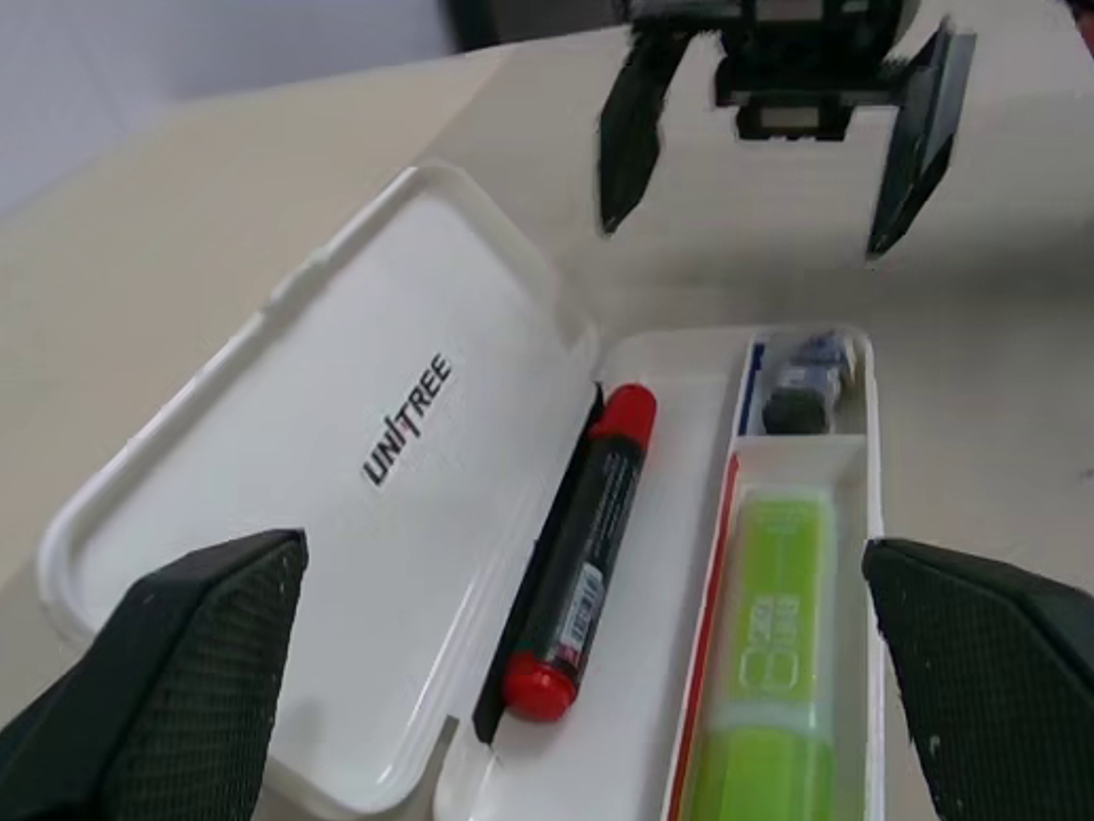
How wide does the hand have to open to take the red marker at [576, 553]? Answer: Around 1.5 cm.
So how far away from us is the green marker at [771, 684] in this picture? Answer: Around 17.1 cm.
